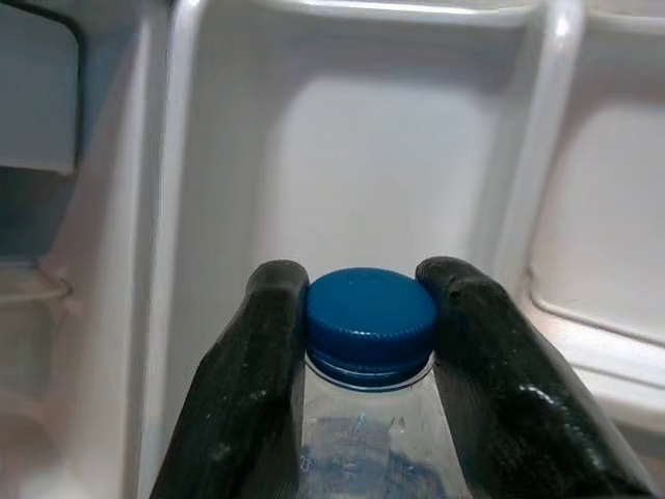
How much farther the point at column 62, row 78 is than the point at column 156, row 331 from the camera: 6.3 cm.
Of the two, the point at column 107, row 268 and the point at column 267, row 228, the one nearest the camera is the point at column 267, row 228.
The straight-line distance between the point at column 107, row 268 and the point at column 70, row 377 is 11.5 cm.
